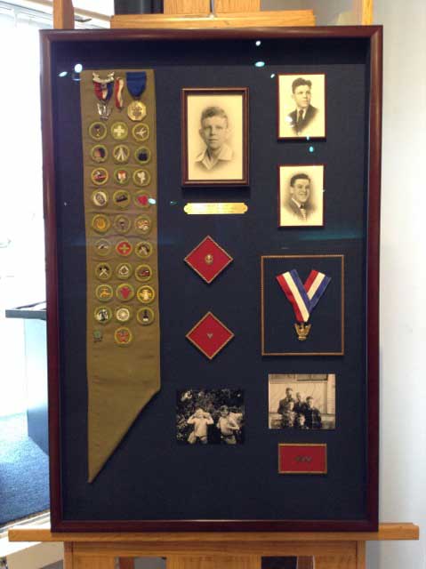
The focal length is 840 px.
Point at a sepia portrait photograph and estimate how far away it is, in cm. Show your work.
Position in the image: (215, 136)
Opposite edges: (214, 185), (215, 89)
Apparent span = sqrt((215 - 214)**2 + (185 - 89)**2) = 96 px
Actual span ~ 18.4 cm
Distance = focal length * actual span / apparent span = 840 * 18.4 / 96 = 161.0 cm
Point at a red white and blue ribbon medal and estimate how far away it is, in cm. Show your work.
Position in the image: (303, 296)
Opposite edges: (301, 340), (312, 269)
Apparent span = sqrt((312 - 301)**2 + (340 - 269)**2) = 72 px
Actual span ~ 13.9 cm
Distance = focal length * actual span / apparent span = 840 * 13.9 / 72 = 162.2 cm
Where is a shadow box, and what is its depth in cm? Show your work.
Position in the image: (212, 276)
Opposite edges: (212, 30), (212, 528)
Apparent span = 528 - 30 = 498 px
Actual span ~ 96.4 cm
Distance = focal length * actual span / apparent span = 840 * 96.4 / 498 = 162.6 cm
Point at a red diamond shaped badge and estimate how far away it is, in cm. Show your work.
Position in the image: (208, 260)
Opposite edges: (185, 259), (232, 260)
Apparent span = sqrt((232 - 185)**2 + (260 - 259)**2) = 47 px
Actual span ~ 9.1 cm
Distance = focal length * actual span / apparent span = 840 * 9.1 / 47 = 162.6 cm
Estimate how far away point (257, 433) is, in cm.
163.8
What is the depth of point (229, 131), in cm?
161.0
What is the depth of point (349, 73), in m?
1.595
